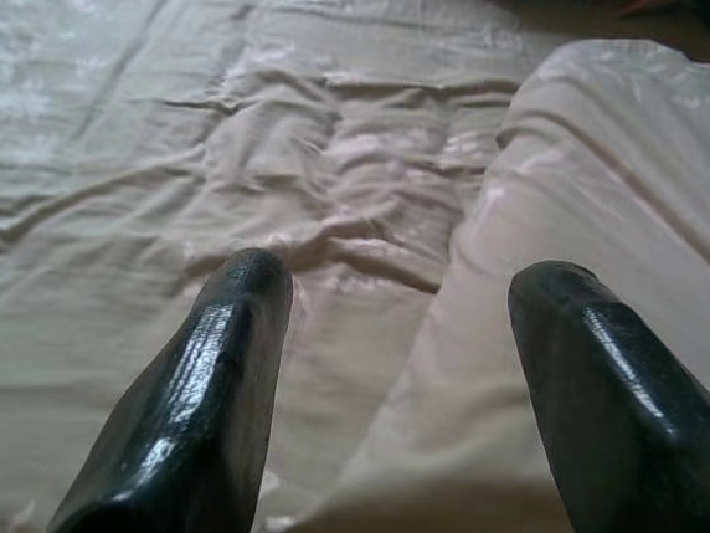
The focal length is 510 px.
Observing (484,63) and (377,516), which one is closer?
(377,516)

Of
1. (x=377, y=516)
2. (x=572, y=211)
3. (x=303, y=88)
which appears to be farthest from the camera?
(x=303, y=88)

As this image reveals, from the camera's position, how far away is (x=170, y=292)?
0.434m

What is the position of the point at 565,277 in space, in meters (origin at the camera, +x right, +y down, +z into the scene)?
(0.038, 0.002, 0.090)

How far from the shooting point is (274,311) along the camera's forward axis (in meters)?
0.088

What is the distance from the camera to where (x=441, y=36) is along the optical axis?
29.42 inches

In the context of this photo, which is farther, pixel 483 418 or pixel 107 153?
pixel 107 153

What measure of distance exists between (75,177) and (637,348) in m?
0.567

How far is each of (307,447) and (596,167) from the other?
0.322m

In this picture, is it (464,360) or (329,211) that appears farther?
(329,211)

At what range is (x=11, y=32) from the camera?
68.9 cm

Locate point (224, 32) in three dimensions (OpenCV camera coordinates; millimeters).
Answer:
(-191, -341, 721)

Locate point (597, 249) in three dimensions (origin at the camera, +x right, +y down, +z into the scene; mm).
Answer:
(172, -12, 349)

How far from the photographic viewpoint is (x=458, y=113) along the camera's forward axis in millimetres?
636

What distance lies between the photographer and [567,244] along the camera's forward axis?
1.153 ft

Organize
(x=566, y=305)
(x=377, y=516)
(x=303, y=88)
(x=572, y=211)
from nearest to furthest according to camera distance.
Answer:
(x=566, y=305) < (x=377, y=516) < (x=572, y=211) < (x=303, y=88)

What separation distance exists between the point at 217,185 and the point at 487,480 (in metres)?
0.393

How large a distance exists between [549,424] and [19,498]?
1.193ft

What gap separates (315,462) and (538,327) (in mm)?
288

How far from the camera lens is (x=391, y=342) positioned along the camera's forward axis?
41.2cm

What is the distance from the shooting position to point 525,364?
0.329 feet

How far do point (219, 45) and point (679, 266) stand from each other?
63.3 centimetres

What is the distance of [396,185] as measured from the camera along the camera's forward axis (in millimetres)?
538
